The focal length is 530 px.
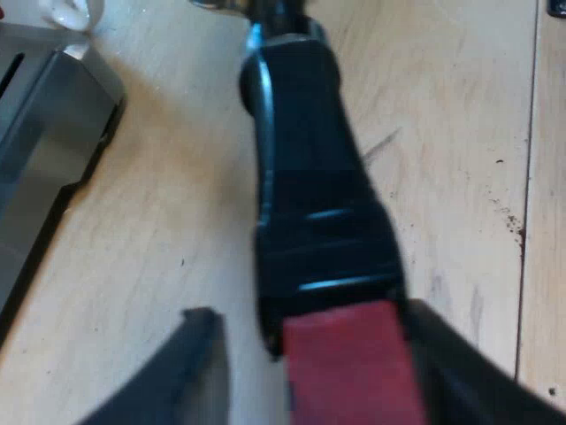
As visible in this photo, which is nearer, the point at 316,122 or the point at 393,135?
the point at 316,122

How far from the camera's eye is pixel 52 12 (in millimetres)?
356

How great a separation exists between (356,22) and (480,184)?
14.8cm

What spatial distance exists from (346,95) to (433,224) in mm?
105

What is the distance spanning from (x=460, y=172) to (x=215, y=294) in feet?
0.509

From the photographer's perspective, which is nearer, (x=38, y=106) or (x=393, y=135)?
(x=38, y=106)

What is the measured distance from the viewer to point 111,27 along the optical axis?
0.381m

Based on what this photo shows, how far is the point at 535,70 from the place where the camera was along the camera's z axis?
1.127 feet

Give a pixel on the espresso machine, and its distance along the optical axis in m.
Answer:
[44, 133], 0.273 m

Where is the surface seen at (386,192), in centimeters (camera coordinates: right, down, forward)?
(5.5, -1.9, 30.6)

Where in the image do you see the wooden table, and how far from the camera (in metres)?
[460,133], 0.323 metres

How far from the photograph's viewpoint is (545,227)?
290 mm

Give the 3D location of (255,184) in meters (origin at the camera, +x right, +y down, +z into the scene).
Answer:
(-0.020, -0.024, 0.313)

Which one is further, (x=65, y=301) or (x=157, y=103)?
(x=157, y=103)

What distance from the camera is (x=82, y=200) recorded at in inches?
12.30

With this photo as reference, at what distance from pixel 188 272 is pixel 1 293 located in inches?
3.48

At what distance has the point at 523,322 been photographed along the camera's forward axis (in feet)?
0.872

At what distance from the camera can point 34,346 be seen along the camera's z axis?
10.70 inches

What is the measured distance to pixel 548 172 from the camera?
30.6cm
